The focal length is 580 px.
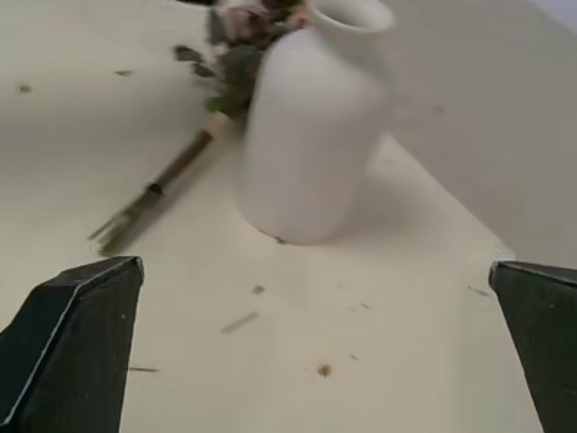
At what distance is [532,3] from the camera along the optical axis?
29.32 inches

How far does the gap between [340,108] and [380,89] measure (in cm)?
2.3

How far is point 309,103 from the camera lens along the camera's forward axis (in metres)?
0.300

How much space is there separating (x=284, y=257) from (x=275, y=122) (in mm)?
84

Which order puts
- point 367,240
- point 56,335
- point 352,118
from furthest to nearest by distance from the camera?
point 367,240 → point 352,118 → point 56,335

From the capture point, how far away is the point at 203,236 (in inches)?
13.84

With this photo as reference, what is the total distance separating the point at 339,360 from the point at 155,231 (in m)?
0.129

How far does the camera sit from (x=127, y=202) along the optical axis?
0.352 metres

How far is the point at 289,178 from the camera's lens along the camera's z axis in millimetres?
331

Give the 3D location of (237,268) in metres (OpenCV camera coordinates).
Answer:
(-0.030, 0.030, 0.341)

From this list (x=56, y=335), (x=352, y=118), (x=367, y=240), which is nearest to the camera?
(x=56, y=335)

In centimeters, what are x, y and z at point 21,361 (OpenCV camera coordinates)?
(-2.9, 1.6, 6.3)

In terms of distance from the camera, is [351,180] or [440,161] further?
[440,161]

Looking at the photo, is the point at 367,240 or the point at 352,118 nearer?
the point at 352,118

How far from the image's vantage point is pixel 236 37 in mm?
429

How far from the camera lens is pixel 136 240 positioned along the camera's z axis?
33.4 centimetres

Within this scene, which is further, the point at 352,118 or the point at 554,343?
the point at 352,118

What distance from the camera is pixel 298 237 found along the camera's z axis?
0.357m

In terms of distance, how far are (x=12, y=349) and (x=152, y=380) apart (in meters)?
0.225

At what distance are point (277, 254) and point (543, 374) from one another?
0.273 meters

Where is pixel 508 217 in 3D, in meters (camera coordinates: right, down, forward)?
(0.165, 0.000, 0.440)

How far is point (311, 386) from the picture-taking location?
29.8 cm

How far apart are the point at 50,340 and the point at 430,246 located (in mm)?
354
